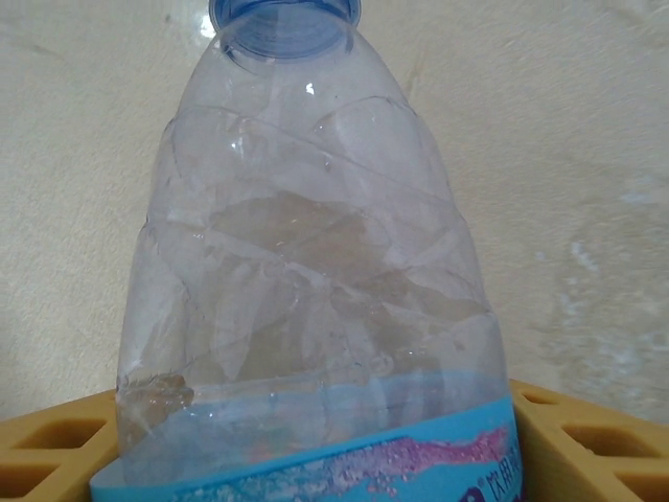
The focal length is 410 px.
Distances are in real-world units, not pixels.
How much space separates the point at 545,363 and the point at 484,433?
0.08 metres

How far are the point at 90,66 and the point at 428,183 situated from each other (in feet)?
0.40

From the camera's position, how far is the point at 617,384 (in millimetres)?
121

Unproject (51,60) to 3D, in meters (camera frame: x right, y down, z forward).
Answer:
(-0.099, -0.066, 0.143)

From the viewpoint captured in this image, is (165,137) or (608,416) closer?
(608,416)

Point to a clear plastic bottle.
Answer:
(314, 272)

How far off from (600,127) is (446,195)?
2.15 inches

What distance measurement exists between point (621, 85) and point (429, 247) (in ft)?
0.27

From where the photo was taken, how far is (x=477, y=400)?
0.07 meters

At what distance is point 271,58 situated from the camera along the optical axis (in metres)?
0.14

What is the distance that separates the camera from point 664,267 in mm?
125

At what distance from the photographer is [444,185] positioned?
0.13m

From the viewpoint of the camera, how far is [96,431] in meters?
0.07

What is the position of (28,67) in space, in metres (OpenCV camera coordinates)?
(-0.107, -0.064, 0.143)

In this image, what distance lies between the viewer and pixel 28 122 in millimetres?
141

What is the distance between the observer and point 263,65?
142mm
